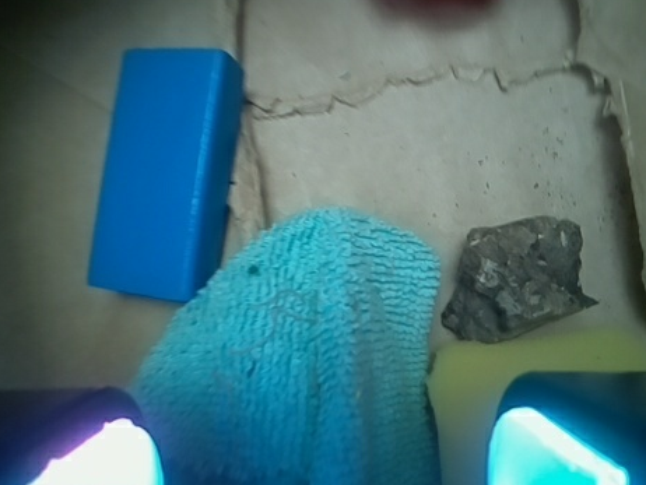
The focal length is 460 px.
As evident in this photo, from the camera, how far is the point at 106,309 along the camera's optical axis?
0.417 ft

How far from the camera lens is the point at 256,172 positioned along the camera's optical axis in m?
0.12

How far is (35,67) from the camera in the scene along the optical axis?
0.13 meters

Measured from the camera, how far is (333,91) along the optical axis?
0.445 ft

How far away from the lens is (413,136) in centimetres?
13.6

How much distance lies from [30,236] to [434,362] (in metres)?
0.12

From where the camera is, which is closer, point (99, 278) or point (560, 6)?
point (99, 278)

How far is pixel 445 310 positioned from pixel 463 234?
2.3 cm

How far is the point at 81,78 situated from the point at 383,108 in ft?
0.29

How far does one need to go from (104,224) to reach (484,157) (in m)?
0.11

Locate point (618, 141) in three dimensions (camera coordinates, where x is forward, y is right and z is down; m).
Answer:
(0.135, 0.087, -0.030)

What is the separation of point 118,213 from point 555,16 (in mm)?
137

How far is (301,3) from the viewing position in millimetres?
137

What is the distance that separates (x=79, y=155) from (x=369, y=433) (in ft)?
0.36

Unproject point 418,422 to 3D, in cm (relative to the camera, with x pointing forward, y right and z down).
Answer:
(11.3, 2.4, 4.5)

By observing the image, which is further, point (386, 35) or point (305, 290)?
point (386, 35)

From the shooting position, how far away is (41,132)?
0.430ft

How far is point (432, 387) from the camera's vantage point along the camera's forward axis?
0.11m

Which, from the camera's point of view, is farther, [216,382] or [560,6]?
[560,6]

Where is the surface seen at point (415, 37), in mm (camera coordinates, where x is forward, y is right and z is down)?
(137, 28, -61)

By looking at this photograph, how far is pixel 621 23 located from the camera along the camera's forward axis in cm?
13.3
